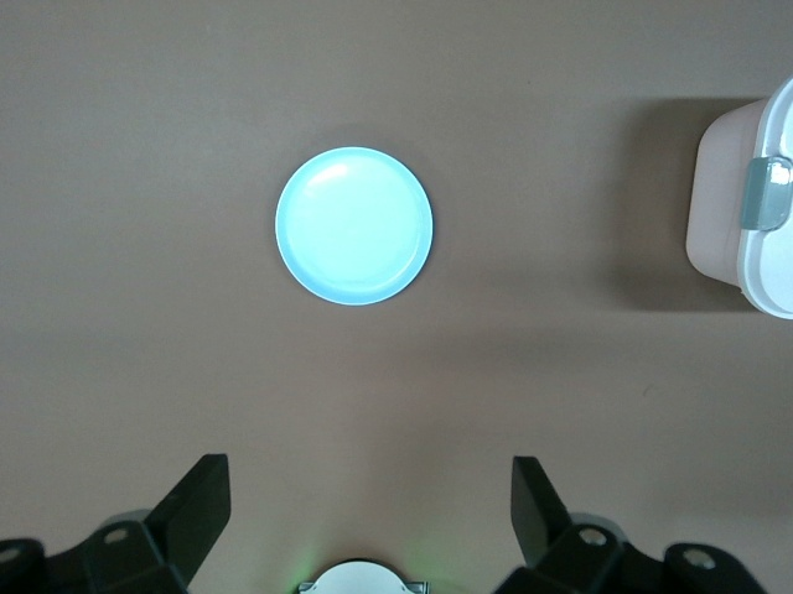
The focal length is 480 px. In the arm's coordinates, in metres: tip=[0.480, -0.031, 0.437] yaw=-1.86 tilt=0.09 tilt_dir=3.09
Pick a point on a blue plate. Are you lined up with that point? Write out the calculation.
Blue plate: pixel (353, 215)
Spot straight below the gripper: (384, 291)
Error right in the picture ≈ -0.035 m
Error up in the picture ≈ 0.092 m
Picture right, in the arm's axes = (cos(yaw), sin(yaw)) = (cos(-1.86), sin(-1.86)) = (-0.285, -0.958)
Picture up, in the arm's axes = (-sin(yaw), cos(yaw)) = (0.958, -0.285)
Move = error right * picture right + error up * picture up = -0.035 * (-0.285, -0.958) + 0.092 * (0.958, -0.285) = (0.098, 0.007) m
Target = tip + move = (0.480, -0.031) + (0.098, 0.007) = (0.578, -0.024) m
Distance to move = sqrt(0.098^2 + 0.007^2) = 0.098 m
Lined up (within 0.02 m)? 0.098 >= 0.02, so no
